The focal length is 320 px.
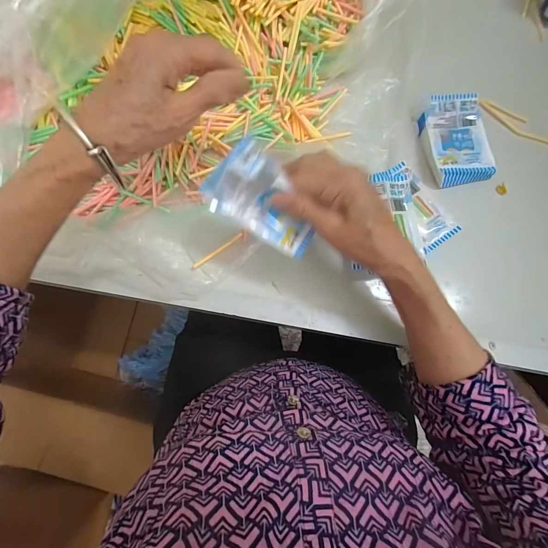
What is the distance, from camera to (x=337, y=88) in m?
0.391

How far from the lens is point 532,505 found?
22.0 centimetres

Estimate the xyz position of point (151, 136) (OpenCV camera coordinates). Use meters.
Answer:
(-0.079, -0.089, 0.203)

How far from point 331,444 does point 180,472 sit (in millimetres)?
122

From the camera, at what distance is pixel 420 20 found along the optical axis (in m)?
0.384

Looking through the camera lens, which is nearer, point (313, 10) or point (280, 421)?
point (280, 421)

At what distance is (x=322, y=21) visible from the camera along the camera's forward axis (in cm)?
37.0

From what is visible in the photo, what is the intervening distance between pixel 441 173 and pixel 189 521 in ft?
1.294

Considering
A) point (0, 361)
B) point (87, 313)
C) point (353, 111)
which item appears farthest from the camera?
point (87, 313)

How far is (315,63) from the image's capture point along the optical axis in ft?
1.240

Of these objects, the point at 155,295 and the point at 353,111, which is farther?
the point at 353,111

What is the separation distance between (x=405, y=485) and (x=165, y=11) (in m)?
0.553

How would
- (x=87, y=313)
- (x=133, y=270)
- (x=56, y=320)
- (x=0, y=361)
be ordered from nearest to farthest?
(x=0, y=361), (x=133, y=270), (x=56, y=320), (x=87, y=313)

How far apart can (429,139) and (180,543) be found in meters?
0.432

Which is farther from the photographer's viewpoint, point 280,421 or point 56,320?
point 56,320

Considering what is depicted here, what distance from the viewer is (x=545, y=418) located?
582mm

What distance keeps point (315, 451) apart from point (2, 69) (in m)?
0.448

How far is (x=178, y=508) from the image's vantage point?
200 millimetres

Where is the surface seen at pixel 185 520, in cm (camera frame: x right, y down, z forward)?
(-5.3, 14.8, 19.0)

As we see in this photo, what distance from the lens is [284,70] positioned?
14.59 inches

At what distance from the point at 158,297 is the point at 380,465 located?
25.8 centimetres

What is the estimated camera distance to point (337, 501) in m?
0.224

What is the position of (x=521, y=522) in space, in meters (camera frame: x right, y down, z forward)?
(0.168, 0.169, 0.214)
